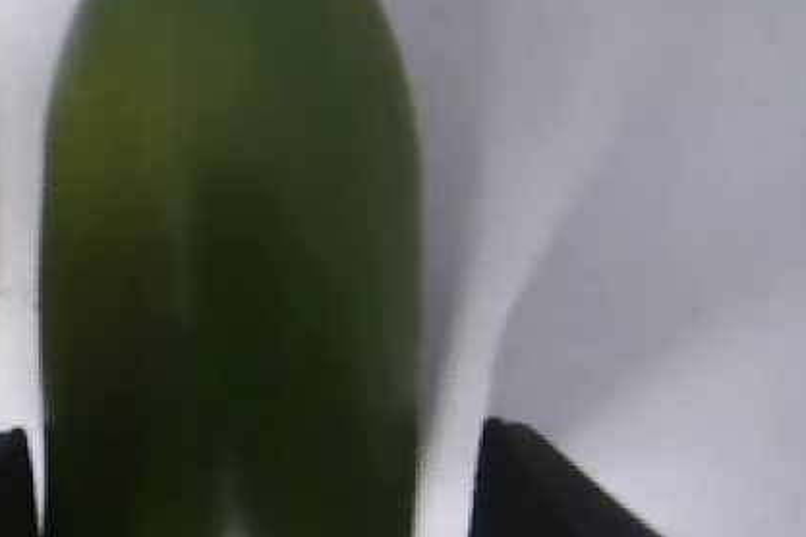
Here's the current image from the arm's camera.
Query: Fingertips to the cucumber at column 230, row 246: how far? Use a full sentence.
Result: The separation between the fingertips and the cucumber at column 230, row 246 measures 4 cm.
